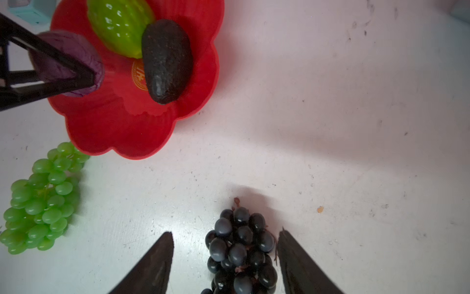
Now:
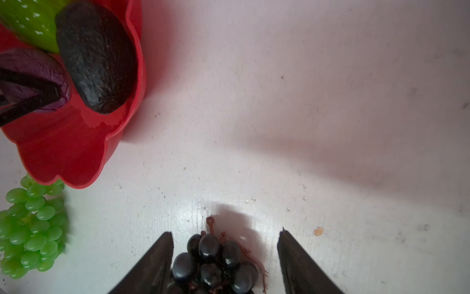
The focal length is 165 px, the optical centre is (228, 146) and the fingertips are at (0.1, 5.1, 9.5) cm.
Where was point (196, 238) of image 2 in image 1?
[227, 211]
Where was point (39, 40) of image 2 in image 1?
[118, 41]
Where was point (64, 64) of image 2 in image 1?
[143, 60]
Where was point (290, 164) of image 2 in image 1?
[304, 159]
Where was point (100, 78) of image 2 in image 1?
[172, 76]
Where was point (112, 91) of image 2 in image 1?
[176, 87]
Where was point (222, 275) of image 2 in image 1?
[252, 237]
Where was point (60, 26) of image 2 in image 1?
[153, 34]
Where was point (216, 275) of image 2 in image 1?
[249, 235]
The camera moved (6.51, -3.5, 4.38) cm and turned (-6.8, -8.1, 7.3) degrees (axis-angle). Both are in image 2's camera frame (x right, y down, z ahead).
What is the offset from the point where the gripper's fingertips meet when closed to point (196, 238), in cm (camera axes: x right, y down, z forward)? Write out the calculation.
In image 1: (227, 211)
Lens distortion: small
With the camera's turn undone = (227, 211) rotated by (6.8, 8.1, -7.3) degrees = (257, 188)
Disparity in x = 257 − 196 = 61 px
Pixels from centre = 257 − 228 = 29 px
Depth = (focal length × move right − pixels from centre × move ahead) ÷ disparity = (165 × 6.51 − 29 × 4.38) ÷ 61 = (1074.15 − 127.02) ÷ 61 = 947.13 ÷ 61 = 15.5 cm
Right of the camera ≈ -3.0 cm
Down from the camera ≈ 8.0 cm
From the fingertips = (right, down, depth) − fingertips = (-3.0, 8.0, 15.5) − (0.1, 5.1, 9.5) = (-3.1, 2.9, 6.0) cm
Between the fingers? no
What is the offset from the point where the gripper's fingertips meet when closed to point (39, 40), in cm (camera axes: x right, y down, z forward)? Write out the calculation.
In image 1: (118, 41)
Lens distortion: small
With the camera's turn undone = (118, 41) rotated by (6.8, 8.1, -7.3) degrees = (129, 36)
Disparity in x = 129 − 39 = 90 px
Pixels from centre = 129 − 228 = -99 px
Depth = (focal length × move right − pixels from centre × move ahead) ÷ disparity = (165 × 6.51 − (-99) × 4.38) ÷ 90 = (1074.15 − (-433.62)) ÷ 90 = 1507.77 ÷ 90 = 16.8 cm
Right of the camera ≈ -19.3 cm
Down from the camera ≈ -10.2 cm
From the fingertips = (right, down, depth) − fingertips = (-19.3, -10.2, 16.8) − (0.1, 5.1, 9.5) = (-19.4, -15.3, 7.3) cm
Between the fingers? no
